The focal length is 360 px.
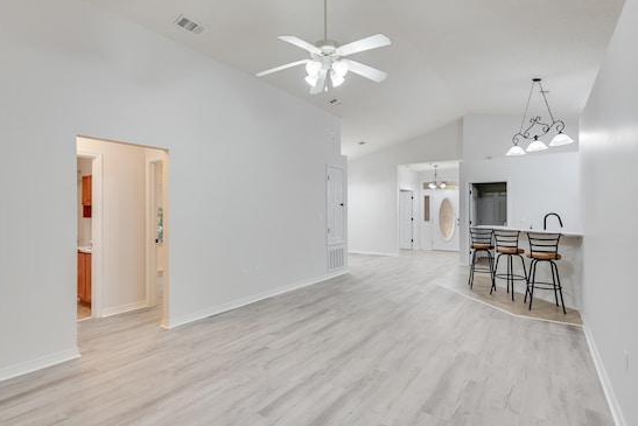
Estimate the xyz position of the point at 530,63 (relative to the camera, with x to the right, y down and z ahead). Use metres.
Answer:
(2.93, -2.08, 5.09)

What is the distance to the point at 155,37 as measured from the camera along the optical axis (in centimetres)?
396

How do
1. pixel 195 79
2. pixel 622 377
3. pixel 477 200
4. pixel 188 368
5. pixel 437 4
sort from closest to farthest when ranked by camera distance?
pixel 622 377, pixel 188 368, pixel 437 4, pixel 195 79, pixel 477 200

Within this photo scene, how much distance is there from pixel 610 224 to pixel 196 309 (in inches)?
167

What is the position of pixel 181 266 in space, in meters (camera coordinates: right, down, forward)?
(-1.68, 0.65, 4.32)

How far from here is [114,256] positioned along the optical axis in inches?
188

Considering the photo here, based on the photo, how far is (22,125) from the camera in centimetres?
297

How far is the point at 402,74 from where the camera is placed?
567cm

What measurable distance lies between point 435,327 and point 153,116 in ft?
13.4

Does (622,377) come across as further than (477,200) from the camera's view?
No

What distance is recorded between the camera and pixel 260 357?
3.38 m

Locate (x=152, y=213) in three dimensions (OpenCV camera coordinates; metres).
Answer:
(-2.42, 0.00, 5.11)

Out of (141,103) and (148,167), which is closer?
(141,103)

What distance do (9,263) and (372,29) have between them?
4.39m

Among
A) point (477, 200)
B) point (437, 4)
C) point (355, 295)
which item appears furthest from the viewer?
point (477, 200)

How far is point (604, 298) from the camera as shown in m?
2.97

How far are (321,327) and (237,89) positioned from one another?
11.3ft

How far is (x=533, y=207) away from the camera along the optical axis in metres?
7.74

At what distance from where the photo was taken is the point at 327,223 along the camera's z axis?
7192mm

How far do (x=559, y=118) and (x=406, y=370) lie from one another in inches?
285

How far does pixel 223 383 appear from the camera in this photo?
9.42ft

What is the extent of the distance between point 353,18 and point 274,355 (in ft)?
12.2

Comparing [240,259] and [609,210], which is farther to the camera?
[240,259]
